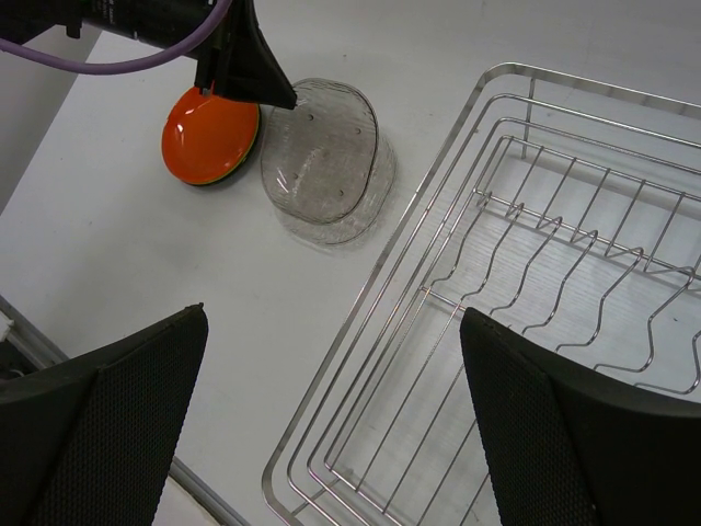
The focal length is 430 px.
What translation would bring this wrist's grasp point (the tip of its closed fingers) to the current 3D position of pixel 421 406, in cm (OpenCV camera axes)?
(7.4, 11.5, 26.2)

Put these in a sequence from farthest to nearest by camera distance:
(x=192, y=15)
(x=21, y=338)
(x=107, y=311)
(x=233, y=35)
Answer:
(x=21, y=338), (x=107, y=311), (x=233, y=35), (x=192, y=15)

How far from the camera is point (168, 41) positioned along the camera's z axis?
1.223 ft

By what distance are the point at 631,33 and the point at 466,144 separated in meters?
0.20

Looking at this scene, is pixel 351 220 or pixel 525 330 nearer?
pixel 525 330

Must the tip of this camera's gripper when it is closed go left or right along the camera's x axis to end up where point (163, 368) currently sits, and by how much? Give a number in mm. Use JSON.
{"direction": "left", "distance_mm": 44}

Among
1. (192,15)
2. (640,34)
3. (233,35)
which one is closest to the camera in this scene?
(192,15)

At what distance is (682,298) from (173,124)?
0.62m

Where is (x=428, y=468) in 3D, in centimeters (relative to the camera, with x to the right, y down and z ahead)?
(7.2, 18.5, 39.6)

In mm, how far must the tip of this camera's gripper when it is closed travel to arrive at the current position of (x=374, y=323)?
303

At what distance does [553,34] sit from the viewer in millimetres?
448

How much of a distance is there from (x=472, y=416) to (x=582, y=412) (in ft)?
1.14

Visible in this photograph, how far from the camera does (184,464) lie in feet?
1.62

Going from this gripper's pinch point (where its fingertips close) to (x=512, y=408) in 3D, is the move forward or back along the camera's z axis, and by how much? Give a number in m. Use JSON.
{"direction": "back", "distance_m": 0.047}

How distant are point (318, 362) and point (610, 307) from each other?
0.28m

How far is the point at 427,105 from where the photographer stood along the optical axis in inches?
19.05

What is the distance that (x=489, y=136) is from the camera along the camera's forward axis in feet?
1.47

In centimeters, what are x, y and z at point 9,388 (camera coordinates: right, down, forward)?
(-6.4, 2.2, 7.9)

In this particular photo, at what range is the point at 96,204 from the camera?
653 millimetres

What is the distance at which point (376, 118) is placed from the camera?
505mm

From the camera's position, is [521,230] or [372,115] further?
[372,115]

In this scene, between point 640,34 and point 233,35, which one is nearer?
point 233,35

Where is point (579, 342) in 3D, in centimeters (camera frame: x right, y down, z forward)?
(20.1, 6.4, 37.4)

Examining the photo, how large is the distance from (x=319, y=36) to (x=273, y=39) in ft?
0.24

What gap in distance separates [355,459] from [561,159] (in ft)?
1.17

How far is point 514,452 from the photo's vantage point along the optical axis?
0.10 meters

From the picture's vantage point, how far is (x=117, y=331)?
578 mm
